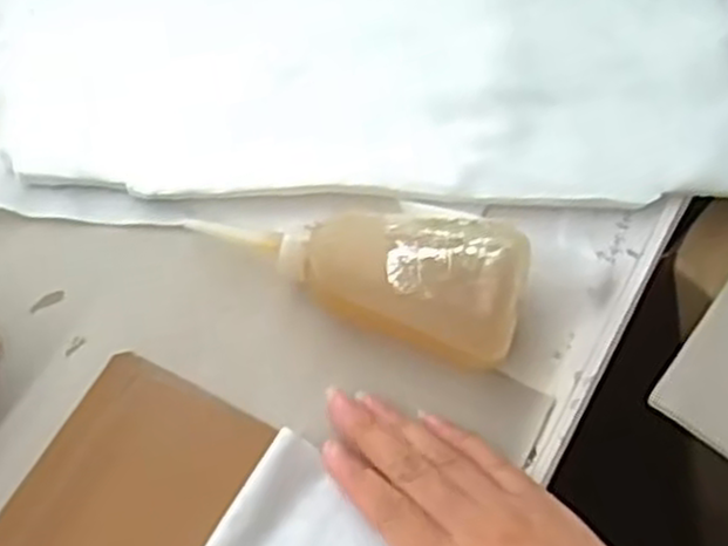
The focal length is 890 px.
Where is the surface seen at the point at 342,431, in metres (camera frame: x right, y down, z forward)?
(-0.010, 0.074, 0.413)

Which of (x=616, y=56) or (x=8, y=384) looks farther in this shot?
(x=616, y=56)

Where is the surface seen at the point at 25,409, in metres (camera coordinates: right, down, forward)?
(-0.165, 0.066, 0.422)

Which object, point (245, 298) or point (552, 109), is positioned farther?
point (552, 109)

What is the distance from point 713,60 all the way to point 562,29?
0.089 m

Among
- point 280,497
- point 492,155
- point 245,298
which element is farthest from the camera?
point 492,155

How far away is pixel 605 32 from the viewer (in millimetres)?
535

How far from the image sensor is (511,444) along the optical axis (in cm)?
42.6

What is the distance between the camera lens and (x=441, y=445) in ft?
1.345

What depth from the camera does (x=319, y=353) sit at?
1.429 feet

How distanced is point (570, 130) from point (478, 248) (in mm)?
132

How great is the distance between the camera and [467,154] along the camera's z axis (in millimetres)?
487

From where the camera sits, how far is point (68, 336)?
44.0 cm

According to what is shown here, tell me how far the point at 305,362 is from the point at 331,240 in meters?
0.062

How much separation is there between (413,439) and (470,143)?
6.76 inches

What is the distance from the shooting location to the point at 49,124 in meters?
0.481

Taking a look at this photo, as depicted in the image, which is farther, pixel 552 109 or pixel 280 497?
pixel 552 109

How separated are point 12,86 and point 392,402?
0.930ft

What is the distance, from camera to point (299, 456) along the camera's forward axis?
0.408 m

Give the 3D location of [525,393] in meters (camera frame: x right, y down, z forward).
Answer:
(0.079, 0.059, 0.440)

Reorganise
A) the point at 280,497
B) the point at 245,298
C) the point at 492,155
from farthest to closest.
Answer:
the point at 492,155
the point at 245,298
the point at 280,497

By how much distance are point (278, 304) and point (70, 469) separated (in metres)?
0.126

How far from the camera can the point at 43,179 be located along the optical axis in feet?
1.535
